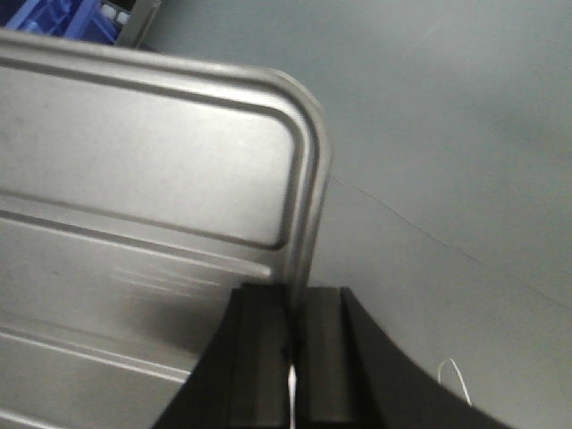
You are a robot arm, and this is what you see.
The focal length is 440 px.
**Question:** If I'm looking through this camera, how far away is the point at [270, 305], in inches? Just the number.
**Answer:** 4.0

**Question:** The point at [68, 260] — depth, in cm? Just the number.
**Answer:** 12.5

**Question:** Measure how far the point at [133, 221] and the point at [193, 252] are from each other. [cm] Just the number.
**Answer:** 1.8

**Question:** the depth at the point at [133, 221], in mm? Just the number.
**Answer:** 119

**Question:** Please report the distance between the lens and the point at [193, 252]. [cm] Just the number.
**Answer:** 11.9

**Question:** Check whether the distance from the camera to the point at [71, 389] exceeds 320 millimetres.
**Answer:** No

